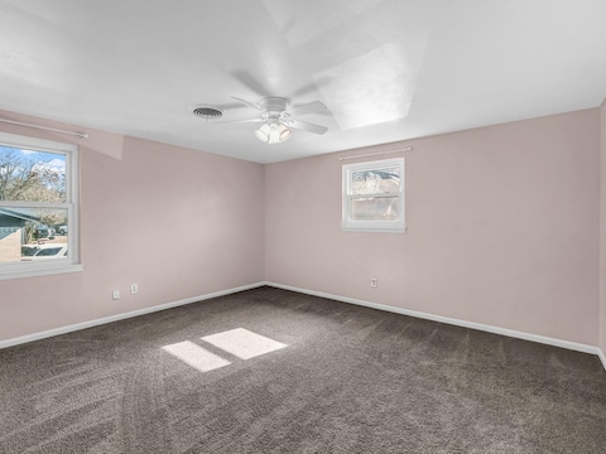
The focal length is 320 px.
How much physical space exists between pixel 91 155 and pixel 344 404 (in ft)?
11.9

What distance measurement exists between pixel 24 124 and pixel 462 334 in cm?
502

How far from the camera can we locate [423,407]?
224 centimetres

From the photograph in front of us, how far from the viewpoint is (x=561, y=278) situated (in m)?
3.36

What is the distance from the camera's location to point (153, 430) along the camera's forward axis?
1.88m

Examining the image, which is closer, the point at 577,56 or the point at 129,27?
the point at 129,27

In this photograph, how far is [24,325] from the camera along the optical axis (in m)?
3.04

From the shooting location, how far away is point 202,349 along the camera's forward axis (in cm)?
306

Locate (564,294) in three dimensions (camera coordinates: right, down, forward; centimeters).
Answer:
(251, 65, 334)

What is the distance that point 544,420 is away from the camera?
217 cm

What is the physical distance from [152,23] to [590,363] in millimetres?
4203

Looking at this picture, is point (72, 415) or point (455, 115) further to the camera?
point (455, 115)

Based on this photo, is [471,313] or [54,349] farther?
[471,313]

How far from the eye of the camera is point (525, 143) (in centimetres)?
351

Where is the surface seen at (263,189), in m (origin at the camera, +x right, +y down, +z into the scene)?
(-0.75, -0.68, 5.88)

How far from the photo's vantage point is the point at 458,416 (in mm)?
2163

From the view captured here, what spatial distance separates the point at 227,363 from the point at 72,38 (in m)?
2.61

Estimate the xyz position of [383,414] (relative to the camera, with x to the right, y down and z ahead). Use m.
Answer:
(0.51, 1.22, 2.15)

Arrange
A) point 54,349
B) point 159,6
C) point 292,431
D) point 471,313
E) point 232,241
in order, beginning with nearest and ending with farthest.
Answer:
point 159,6
point 292,431
point 54,349
point 471,313
point 232,241

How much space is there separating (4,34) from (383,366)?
138 inches

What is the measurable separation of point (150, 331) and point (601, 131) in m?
4.83

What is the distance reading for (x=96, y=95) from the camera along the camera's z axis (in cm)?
264

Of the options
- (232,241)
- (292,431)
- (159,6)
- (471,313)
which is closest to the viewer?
(159,6)
